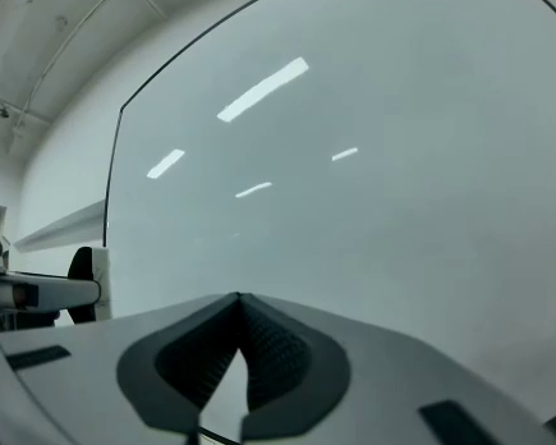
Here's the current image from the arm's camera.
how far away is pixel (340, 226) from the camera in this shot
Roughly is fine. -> I'd estimate 8 inches.
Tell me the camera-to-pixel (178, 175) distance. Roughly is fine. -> Somewhere near 12 inches.
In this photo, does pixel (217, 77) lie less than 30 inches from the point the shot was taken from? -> Yes.
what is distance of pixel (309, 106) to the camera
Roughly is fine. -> Roughly 9 inches.
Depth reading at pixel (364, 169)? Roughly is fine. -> Estimated at 8 inches.
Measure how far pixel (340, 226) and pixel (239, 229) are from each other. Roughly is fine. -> 5 inches or so.
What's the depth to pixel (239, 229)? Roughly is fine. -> Around 10 inches.
